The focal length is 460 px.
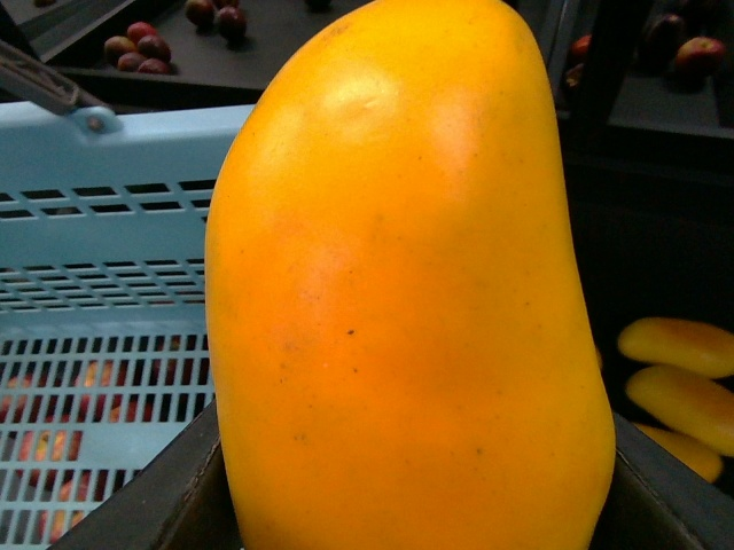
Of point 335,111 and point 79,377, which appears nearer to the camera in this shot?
point 335,111

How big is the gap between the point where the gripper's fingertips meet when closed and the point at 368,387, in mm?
43

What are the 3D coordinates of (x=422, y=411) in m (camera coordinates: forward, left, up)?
(0.059, -0.007, -0.017)

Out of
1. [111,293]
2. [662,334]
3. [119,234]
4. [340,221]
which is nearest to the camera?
[340,221]

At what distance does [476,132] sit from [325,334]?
1.33 inches

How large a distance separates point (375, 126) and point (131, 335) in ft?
1.232

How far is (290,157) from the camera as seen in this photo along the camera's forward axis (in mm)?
63

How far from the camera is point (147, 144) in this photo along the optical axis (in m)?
0.213

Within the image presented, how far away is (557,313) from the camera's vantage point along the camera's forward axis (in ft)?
0.214

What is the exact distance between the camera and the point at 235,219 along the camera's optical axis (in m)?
0.066

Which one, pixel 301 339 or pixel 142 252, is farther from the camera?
pixel 142 252

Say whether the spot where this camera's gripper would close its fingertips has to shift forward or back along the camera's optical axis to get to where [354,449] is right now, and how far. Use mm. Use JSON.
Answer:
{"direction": "back", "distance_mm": 41}

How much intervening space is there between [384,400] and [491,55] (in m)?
0.051

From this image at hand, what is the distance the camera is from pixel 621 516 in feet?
0.243

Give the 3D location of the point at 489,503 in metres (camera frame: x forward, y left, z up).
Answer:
(0.060, -0.016, -0.030)

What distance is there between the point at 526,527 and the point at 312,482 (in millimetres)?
30

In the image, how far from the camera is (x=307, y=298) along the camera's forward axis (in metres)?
0.060

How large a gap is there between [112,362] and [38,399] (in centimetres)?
6.2

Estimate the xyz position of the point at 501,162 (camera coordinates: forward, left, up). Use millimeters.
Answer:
(62, -18, 16)

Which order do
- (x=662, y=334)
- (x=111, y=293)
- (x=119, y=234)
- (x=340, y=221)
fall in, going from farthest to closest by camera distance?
(x=662, y=334)
(x=111, y=293)
(x=119, y=234)
(x=340, y=221)

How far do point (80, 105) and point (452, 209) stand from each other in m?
0.213

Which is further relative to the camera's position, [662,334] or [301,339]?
[662,334]

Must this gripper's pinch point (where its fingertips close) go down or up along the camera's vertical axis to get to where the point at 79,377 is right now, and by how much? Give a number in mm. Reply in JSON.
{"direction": "down", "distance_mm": 56}

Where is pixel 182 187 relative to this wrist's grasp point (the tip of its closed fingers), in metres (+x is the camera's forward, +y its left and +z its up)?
(0.140, 0.105, 0.072)

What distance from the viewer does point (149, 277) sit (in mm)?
319

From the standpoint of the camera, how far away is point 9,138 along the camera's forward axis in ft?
0.689

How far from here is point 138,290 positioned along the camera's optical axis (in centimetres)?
33.7
